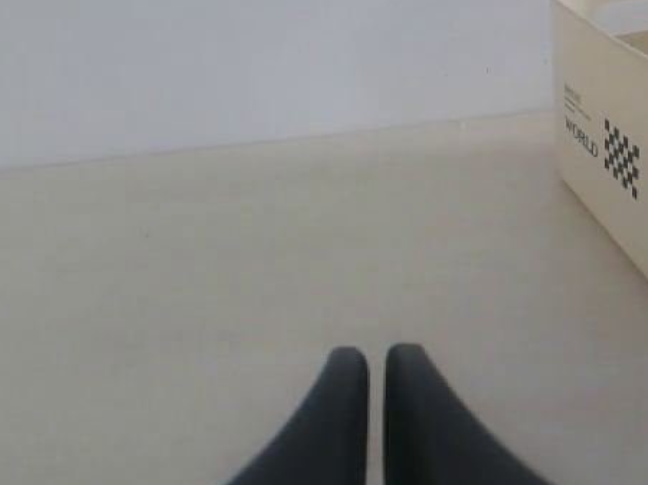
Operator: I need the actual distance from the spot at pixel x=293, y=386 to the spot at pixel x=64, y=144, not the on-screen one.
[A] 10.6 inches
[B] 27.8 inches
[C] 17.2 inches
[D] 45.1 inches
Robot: [C] 17.2 inches
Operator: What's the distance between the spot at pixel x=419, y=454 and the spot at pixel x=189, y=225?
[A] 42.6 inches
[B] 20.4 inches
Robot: [B] 20.4 inches
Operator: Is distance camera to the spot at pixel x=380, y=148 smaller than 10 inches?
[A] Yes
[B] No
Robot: [B] No
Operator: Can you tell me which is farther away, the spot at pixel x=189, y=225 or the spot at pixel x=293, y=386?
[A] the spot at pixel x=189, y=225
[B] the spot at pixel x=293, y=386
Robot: [A] the spot at pixel x=189, y=225
